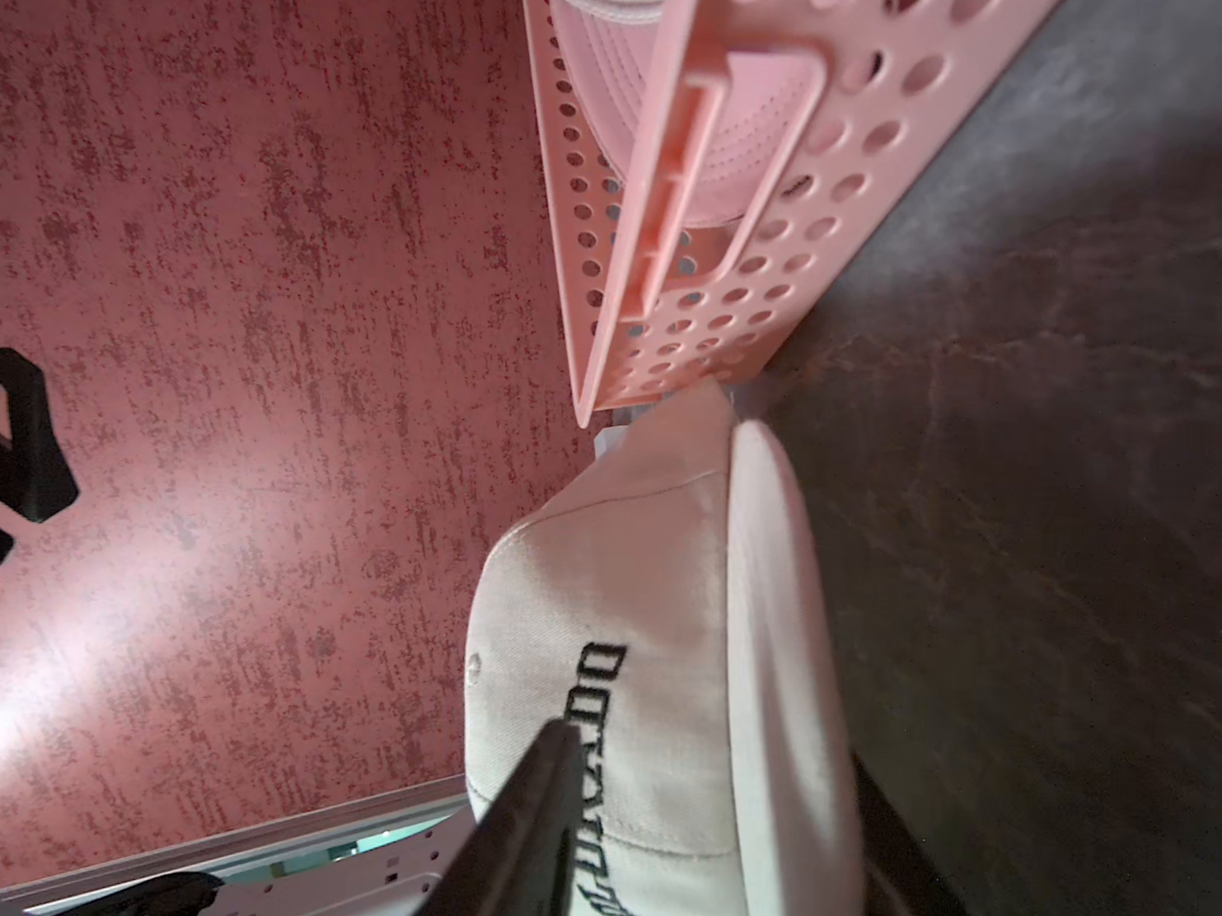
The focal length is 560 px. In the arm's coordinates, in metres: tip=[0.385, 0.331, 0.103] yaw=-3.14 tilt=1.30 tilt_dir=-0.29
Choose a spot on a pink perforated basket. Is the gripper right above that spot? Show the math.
Pink perforated basket: pixel (905, 27)
Spot straight below the gripper: (1076, 667)
Gap right in the image ≈ -0.016 m
Gap up in the image ≈ 0.117 m
Image right, in the arm's axes = (cos(yaw), sin(yaw)) = (cos(-3.14), sin(-3.14)) = (-1.000, -0.002)
Image up, in the arm's axes = (-sin(yaw), cos(yaw)) = (0.002, -1.000)
Move = gap right × image right + gap up × image up = -0.016 × (-1.000, -0.002) + 0.117 × (0.002, -1.000) = (0.016, -0.117) m
New position = tip + move = (0.385, 0.331) + (0.016, -0.117) = (0.401, 0.214) m
Distance to move = √(0.016² + (-0.117)²) = 0.118 m
Lined up (within 0.02 m)? 0.118 ≥ 0.02, so no
